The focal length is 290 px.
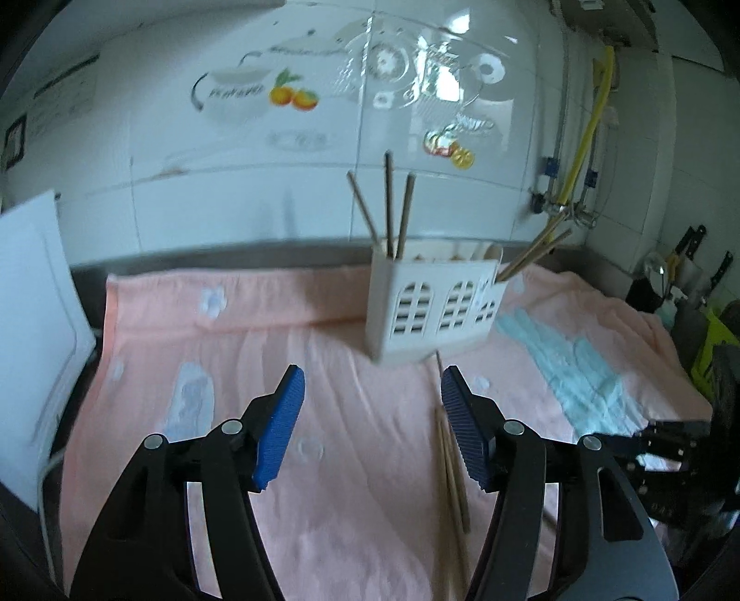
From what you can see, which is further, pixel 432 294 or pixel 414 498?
pixel 432 294

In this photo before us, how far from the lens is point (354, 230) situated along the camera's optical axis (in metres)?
0.421

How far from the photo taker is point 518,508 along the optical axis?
4.2 centimetres

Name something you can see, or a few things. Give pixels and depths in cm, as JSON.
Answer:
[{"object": "pink towel", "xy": [324, 509], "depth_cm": 18.9}, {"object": "glossy wall tiles", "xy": [440, 88], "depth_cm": 33.5}]

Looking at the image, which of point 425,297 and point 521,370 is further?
point 521,370

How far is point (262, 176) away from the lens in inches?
13.22

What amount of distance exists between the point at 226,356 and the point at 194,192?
22.5 cm

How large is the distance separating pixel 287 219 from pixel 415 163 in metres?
0.206

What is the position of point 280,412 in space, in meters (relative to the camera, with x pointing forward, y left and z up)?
(0.083, 0.030, -0.037)

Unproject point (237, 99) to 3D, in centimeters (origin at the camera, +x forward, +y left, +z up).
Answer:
(26.7, 17.2, 25.5)

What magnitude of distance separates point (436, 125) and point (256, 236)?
0.315 meters

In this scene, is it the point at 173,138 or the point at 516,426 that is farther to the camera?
the point at 173,138

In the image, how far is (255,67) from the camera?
0.250m

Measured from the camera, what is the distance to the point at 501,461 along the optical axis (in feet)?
0.204

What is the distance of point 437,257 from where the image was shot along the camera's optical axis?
370mm

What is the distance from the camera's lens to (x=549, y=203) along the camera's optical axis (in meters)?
0.465

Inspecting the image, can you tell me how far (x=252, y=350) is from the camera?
34.7 centimetres

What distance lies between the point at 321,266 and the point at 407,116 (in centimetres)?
25.5
